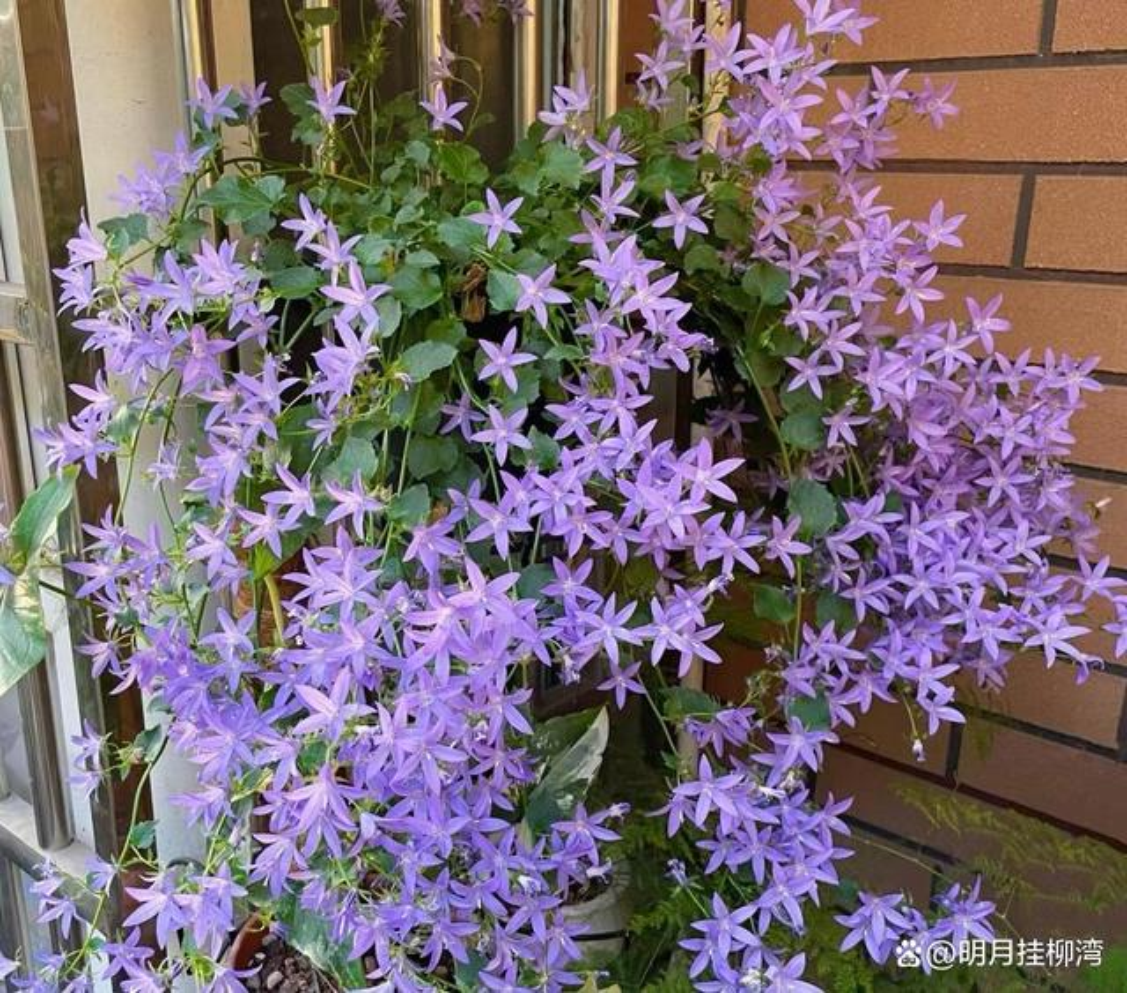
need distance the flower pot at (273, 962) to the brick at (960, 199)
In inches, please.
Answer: 26.1
